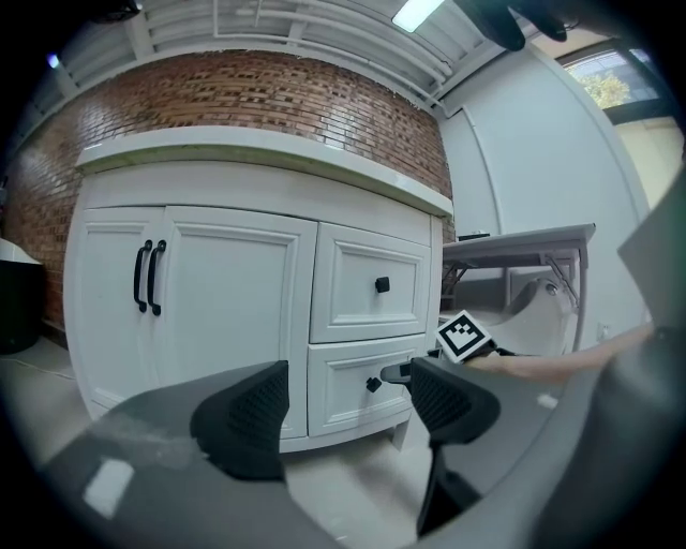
Tell me the distance between the camera and pixel <269, 345>. A rough figure will do.
Answer: 0.25 m
What distance separates the small black knob at <373, 384> from the camera? A rough figure will do.
Answer: 0.30 m
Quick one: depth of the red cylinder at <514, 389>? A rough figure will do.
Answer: No red cylinder in this image
How far into the scene is pixel <278, 216>, counting from the camera? A rough figure will do.
Answer: 0.26 m
